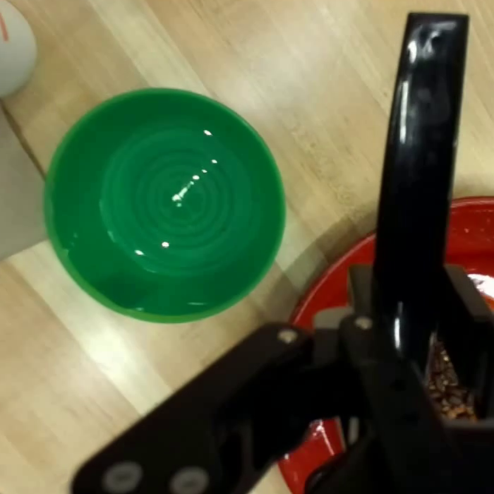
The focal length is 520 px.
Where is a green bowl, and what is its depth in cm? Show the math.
Position in the image: (77, 173)
Opposite edges: (44, 206), (285, 206)
Size in pixels = 285 − 44 = 241 px
Real size ≈ 11.9 cm
Distance from the camera = focal length × real size / size in pixels = 520 × 11.9 / 241 = 25.7 cm
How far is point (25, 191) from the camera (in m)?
0.302
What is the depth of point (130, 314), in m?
0.269
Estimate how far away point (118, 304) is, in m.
0.269
